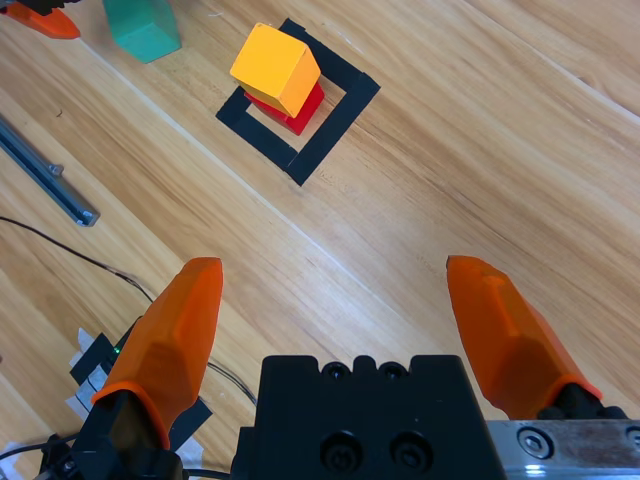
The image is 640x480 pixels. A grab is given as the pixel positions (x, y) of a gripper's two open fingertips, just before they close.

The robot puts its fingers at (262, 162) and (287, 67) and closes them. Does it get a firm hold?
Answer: No

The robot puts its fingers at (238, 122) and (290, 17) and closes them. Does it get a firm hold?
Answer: Yes

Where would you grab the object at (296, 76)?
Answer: [[242, 124], [325, 33]]

